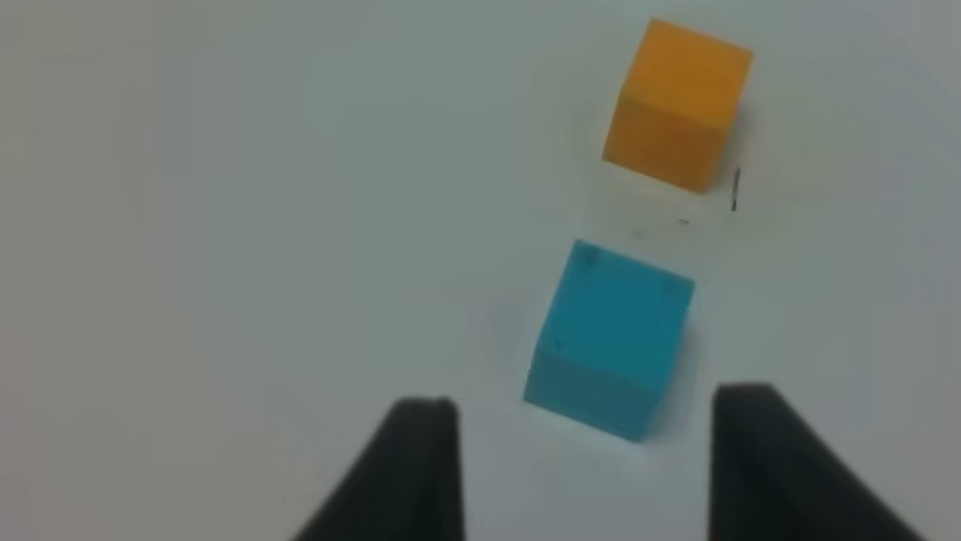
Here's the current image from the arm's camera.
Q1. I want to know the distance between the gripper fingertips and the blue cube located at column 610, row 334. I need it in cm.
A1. The gap is 24.3 centimeters.

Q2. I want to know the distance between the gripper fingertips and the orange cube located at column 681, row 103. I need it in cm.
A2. The gap is 30.6 centimeters.

